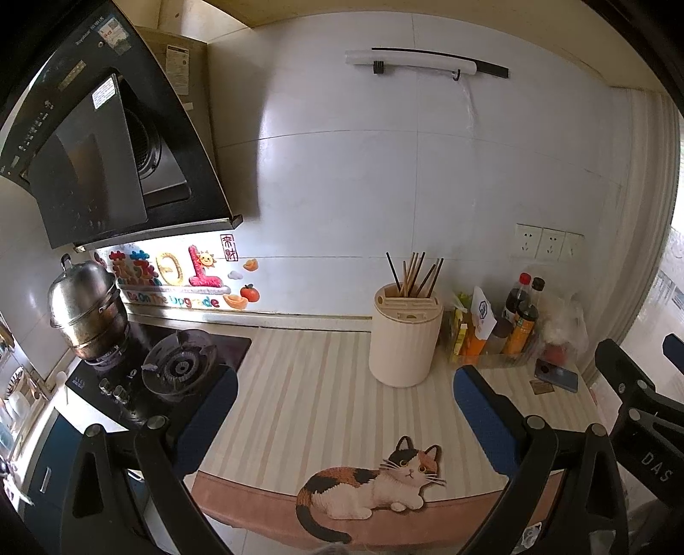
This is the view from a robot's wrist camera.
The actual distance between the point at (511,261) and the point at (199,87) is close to 0.904 m.
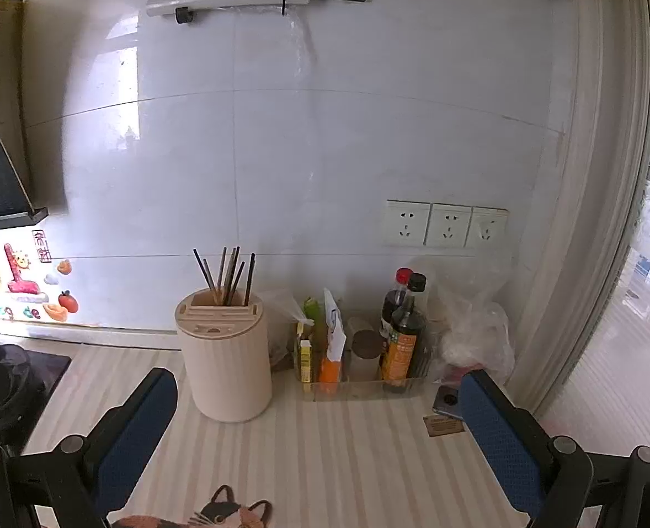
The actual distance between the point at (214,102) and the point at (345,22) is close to 0.213 m.
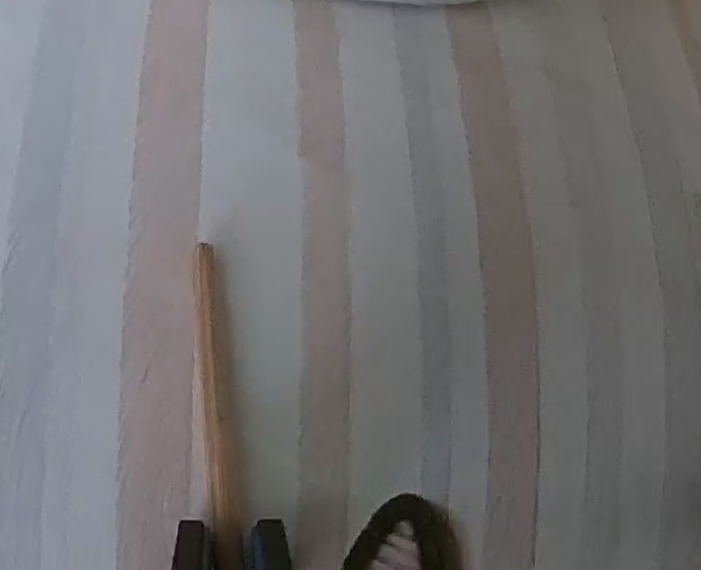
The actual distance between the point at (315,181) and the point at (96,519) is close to 0.099 m.
